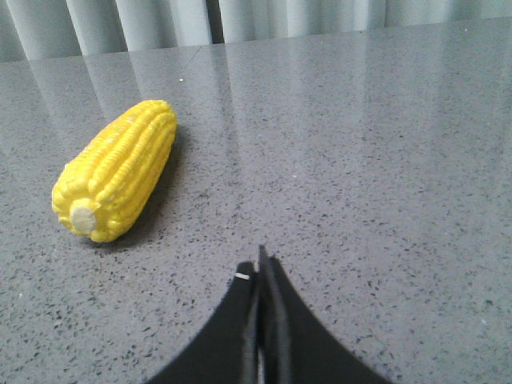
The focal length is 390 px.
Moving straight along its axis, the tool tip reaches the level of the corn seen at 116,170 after five inches.
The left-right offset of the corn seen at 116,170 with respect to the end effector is three inches to the left.
